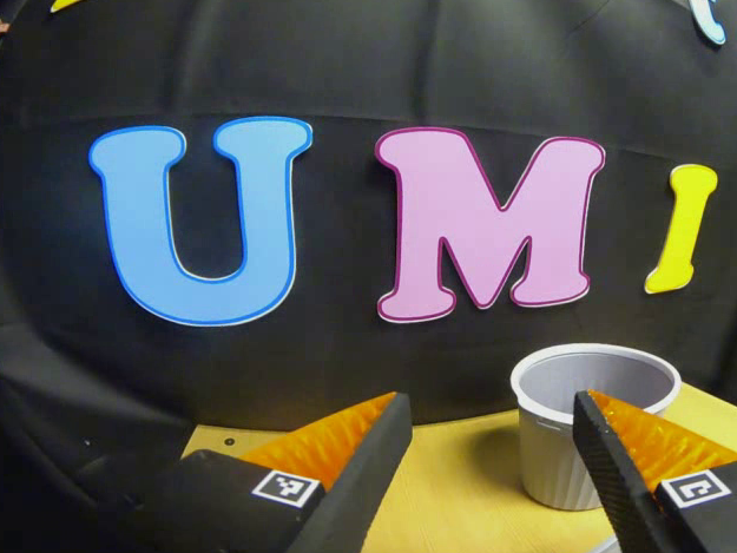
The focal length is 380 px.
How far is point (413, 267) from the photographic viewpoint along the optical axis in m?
0.473

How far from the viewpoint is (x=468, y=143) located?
420mm

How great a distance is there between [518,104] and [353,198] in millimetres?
251

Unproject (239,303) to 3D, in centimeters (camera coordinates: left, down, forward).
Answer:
(17.0, 4.3, 47.3)

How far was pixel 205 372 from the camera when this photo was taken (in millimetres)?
515

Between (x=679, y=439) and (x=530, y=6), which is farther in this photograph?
(x=530, y=6)

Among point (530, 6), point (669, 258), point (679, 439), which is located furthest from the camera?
point (669, 258)

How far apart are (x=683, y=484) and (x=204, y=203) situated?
1.597 feet

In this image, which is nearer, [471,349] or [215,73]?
[215,73]

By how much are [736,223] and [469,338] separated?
62.8 cm

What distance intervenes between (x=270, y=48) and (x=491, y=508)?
69.9 centimetres

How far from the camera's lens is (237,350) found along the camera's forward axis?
50.3 centimetres

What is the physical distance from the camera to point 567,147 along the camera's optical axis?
0.424 meters

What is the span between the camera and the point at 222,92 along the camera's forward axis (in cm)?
38.0

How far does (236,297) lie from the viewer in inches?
18.50

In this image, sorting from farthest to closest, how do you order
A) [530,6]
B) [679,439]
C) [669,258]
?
[669,258] → [530,6] → [679,439]

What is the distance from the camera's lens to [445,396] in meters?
0.561

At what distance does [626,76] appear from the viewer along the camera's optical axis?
383 mm

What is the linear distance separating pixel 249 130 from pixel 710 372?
111.1 cm

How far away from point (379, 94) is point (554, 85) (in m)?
0.238

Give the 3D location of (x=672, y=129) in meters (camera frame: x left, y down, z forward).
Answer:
(-0.478, -0.266, 0.415)

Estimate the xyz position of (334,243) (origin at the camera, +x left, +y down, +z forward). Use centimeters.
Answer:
(4.2, -4.4, 45.9)
